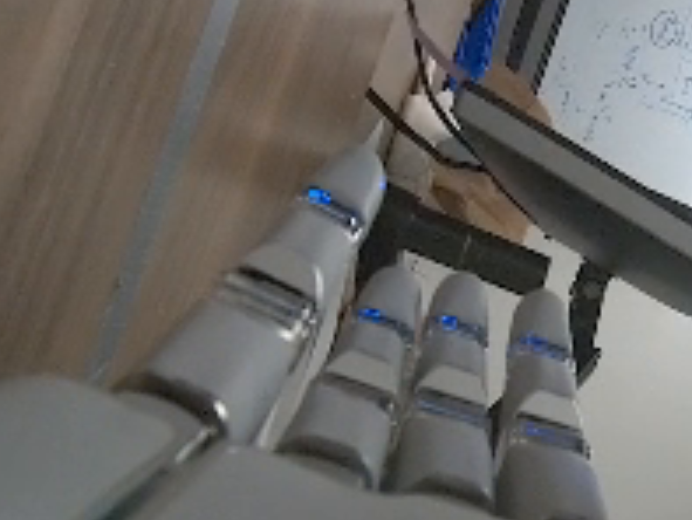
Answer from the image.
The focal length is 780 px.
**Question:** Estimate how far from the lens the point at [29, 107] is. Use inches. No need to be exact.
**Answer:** ~8 in

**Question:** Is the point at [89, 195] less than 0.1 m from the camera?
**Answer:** No

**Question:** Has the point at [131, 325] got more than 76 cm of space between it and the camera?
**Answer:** No

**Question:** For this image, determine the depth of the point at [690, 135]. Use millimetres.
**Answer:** ~1945 mm

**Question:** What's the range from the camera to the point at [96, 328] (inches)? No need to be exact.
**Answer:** ~11 in

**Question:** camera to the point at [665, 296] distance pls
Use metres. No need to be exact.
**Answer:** ~0.58 m

